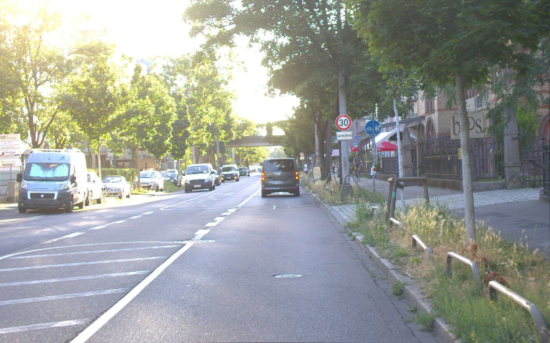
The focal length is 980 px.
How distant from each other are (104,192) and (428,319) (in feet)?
128

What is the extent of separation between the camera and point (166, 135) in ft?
247

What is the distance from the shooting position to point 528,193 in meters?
30.7

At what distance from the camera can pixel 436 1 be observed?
10.5 metres

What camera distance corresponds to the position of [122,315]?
10.0 metres

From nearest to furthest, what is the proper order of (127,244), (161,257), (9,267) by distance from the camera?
(9,267) < (161,257) < (127,244)

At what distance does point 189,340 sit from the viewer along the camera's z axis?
8.44 metres

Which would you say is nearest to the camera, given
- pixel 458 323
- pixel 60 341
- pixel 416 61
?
pixel 458 323

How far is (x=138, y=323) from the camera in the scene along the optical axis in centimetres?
941

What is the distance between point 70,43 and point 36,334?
2427 inches

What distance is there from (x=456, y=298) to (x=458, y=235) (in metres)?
5.47

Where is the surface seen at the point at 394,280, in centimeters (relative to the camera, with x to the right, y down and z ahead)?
(155, 143, 1252)

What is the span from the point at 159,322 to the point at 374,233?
897cm

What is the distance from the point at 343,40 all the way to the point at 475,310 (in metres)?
27.2

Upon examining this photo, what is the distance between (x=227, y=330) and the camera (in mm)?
8901

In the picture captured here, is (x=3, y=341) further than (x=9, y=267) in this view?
No

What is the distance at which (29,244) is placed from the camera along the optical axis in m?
19.5

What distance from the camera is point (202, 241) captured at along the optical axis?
1937 centimetres

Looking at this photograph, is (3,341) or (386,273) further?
(386,273)

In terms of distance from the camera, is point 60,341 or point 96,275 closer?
point 60,341

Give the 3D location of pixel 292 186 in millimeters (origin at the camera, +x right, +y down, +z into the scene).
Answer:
(919, 873, 46587)

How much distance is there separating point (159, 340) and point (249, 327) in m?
0.97

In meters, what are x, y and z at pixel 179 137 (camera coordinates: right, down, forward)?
(-7.21, -2.31, 75.69)
